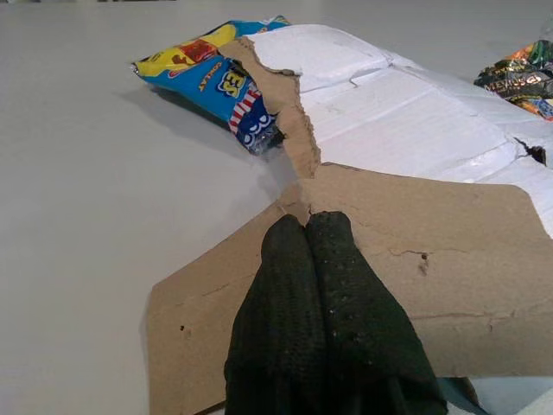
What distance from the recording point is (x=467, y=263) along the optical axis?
0.366 feet

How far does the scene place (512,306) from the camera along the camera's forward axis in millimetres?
104

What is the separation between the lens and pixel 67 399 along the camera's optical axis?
11.1 centimetres

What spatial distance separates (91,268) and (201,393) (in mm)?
78

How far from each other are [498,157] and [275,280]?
0.15 m

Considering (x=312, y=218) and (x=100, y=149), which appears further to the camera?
(x=100, y=149)

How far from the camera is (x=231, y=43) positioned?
0.706 feet

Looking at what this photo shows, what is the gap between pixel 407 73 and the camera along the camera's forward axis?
217mm

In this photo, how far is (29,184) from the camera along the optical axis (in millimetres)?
196

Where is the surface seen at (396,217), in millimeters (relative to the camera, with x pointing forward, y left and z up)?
(121, -41, -3)

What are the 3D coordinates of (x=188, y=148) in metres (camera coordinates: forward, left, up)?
(0.222, 0.056, 0.039)

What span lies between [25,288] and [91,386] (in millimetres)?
58

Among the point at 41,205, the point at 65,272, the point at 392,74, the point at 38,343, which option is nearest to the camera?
the point at 38,343

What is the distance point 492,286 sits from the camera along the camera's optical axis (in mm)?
107

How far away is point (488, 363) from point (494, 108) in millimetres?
155

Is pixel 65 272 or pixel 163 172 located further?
pixel 163 172

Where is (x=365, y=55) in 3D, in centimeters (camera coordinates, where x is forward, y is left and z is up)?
(22.2, -5.7, 9.9)

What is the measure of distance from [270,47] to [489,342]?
19.1cm

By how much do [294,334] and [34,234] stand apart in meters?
0.16

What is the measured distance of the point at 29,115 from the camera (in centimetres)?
26.3

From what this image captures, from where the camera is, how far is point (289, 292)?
6.6 cm

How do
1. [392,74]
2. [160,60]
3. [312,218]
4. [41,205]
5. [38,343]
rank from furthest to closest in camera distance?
1. [160,60]
2. [392,74]
3. [41,205]
4. [38,343]
5. [312,218]

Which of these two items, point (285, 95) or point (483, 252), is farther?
point (285, 95)
